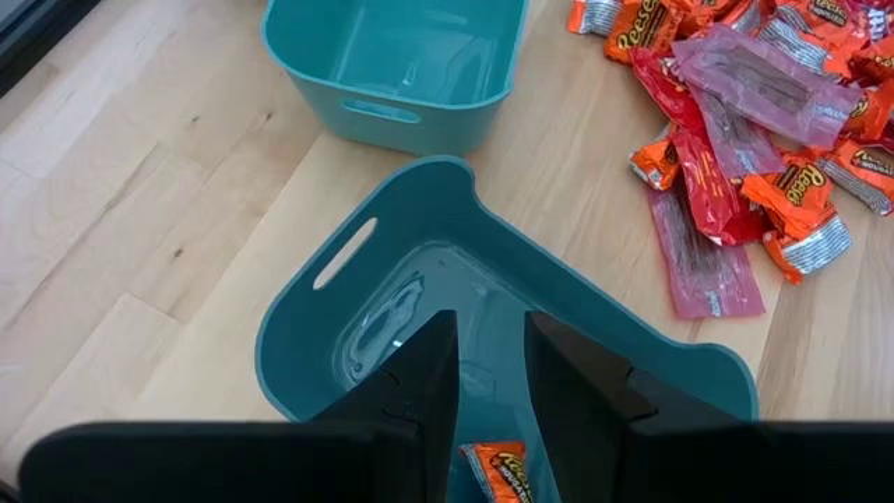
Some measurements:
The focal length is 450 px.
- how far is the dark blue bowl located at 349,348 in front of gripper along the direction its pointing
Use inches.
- Approximately 5.4 in
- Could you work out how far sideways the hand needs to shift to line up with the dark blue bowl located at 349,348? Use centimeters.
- 7.1 cm to the left
